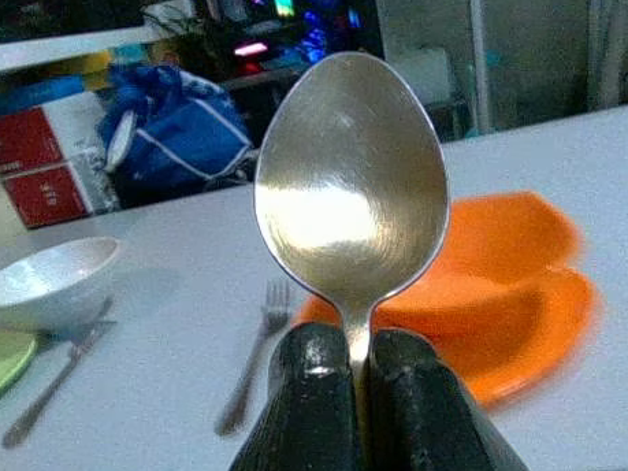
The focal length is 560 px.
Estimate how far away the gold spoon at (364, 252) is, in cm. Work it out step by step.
Actual span ~ 3.5 cm
Opposite edges: (301, 283), (446, 215)
Span in the image = sqrt((446 - 301)**2 + (283 - 215)**2) = 160 px
Distance = focal length * actual span / span in the image = 560 * 3.5 / 160 = 12.2 cm
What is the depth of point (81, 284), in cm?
52.3
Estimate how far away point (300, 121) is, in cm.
12.4
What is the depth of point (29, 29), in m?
1.023
